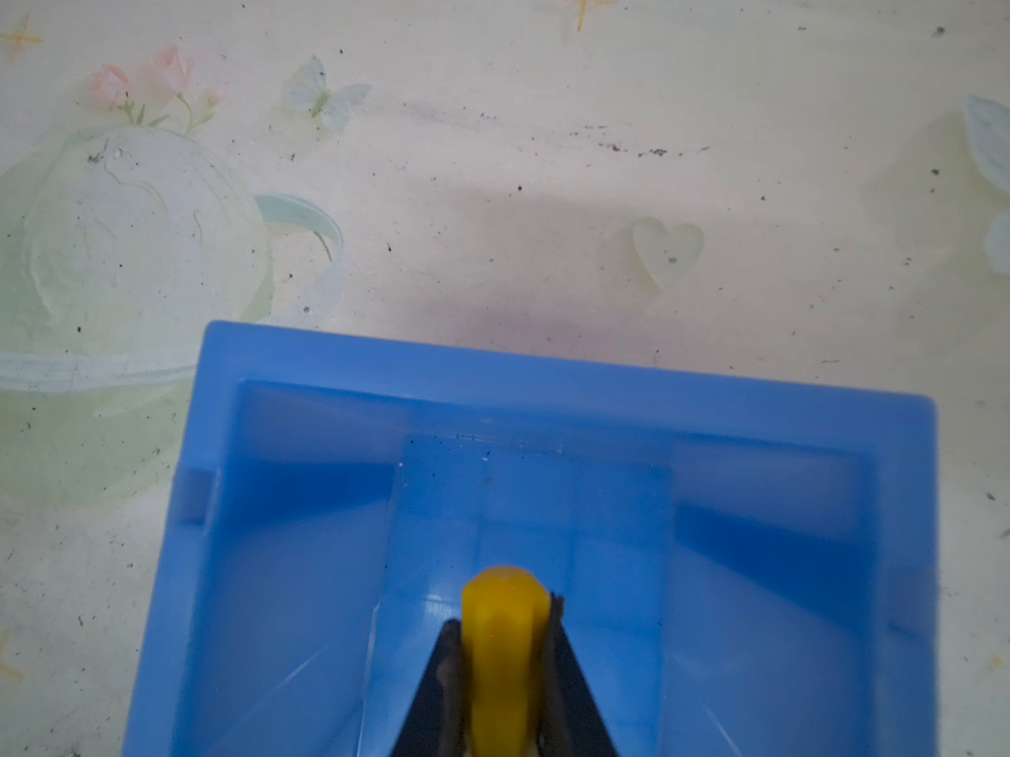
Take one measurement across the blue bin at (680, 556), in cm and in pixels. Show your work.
Physical size ≈ 15.9 cm
Edge pixels: (164, 539), (935, 539)
Size in the image = 935 − 164 = 771 px
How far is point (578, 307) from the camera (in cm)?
20.5
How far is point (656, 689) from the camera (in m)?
0.181
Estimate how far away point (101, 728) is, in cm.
20.1
